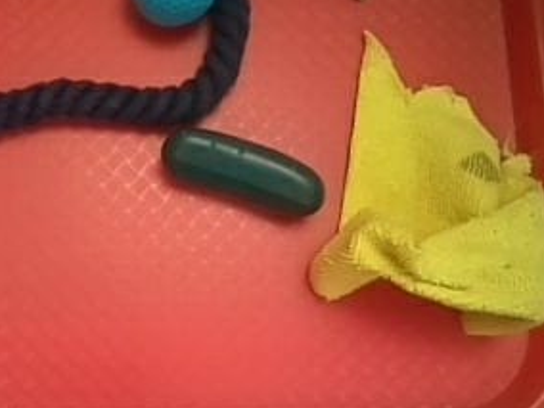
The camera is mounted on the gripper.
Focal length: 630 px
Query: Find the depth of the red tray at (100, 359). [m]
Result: Somewhere near 0.286 meters.
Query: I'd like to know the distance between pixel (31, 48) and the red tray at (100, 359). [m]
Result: Looks like 0.158 meters.
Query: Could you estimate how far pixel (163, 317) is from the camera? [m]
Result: About 0.296 meters from the camera.
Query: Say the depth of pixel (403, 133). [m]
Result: Roughly 0.334 meters.
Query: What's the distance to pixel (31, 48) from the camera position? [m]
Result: 0.308 meters.
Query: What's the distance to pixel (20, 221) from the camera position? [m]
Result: It's about 0.289 meters away.
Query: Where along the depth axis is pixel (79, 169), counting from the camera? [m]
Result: Around 0.299 meters.
